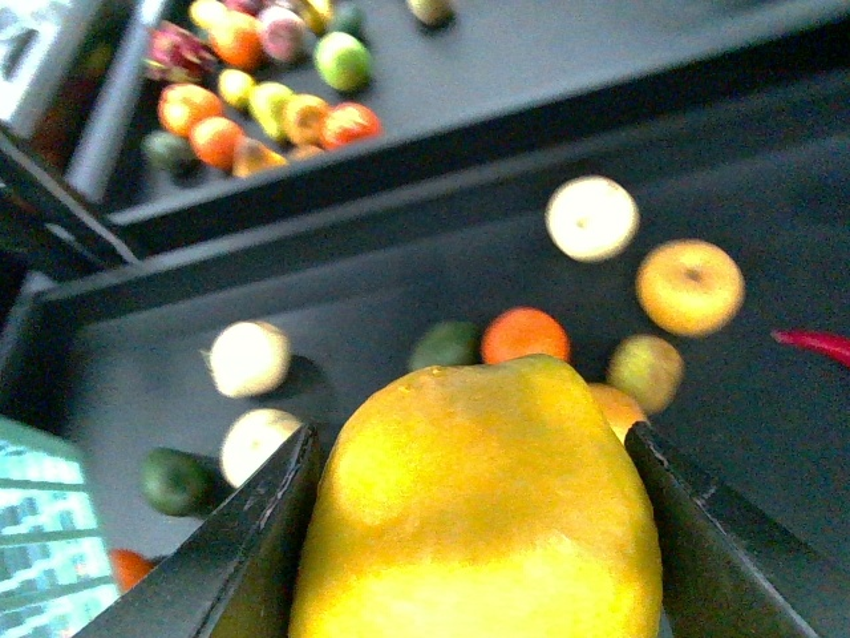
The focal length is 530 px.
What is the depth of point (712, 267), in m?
0.44
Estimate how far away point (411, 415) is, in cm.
8.6
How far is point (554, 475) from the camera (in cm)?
7.7
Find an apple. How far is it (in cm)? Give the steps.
Location: (688, 286)
Edge pixels: (655, 321), (724, 252)
Span in the image = √((724 - 655)² + (321 - 252)²) = 98 px
Actual span ≈ 8.2 cm
Distance = focal length × actual span / span in the image = 530 × 8.2 / 98 = 44.3 cm
